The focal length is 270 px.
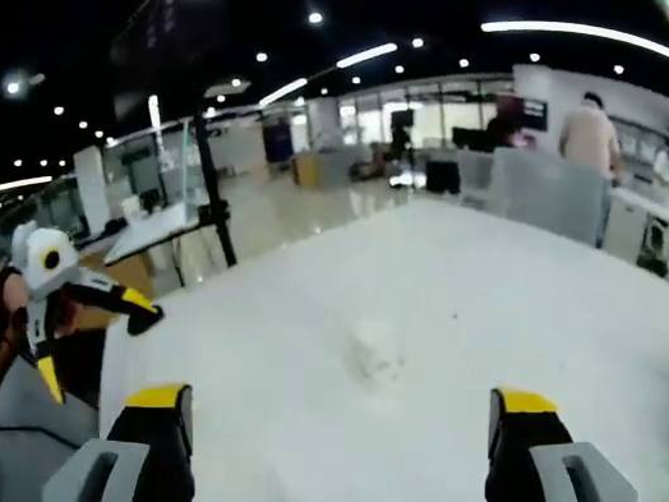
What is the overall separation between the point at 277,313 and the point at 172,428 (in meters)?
0.421

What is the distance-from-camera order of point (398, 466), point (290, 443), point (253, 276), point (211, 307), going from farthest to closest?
point (253, 276) → point (211, 307) → point (290, 443) → point (398, 466)

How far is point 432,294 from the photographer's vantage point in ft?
1.558

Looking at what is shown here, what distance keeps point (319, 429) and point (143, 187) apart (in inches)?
249.13

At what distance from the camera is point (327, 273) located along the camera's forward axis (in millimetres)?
590

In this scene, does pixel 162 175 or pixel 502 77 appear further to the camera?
pixel 162 175

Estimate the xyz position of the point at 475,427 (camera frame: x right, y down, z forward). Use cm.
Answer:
(15.7, 19.2, 22.3)

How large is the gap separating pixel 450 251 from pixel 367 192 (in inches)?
169.67

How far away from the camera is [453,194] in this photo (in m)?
4.018

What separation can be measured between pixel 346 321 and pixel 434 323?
144 mm

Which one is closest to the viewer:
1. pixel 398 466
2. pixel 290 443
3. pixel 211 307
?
pixel 398 466

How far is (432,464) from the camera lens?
0.642 ft

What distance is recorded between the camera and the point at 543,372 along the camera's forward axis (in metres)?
0.262

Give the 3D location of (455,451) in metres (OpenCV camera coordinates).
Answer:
(0.126, 0.205, 0.203)

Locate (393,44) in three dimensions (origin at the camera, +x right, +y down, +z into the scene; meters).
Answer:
(0.915, -3.320, 3.313)

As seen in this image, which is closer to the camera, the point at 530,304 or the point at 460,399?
the point at 460,399

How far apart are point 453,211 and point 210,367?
915 mm

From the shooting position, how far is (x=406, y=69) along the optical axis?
179.83 inches

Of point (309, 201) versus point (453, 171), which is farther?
point (309, 201)

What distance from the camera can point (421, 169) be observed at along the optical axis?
4.718 m

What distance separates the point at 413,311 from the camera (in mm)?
437

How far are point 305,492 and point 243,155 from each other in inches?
237.46

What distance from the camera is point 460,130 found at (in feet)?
14.083
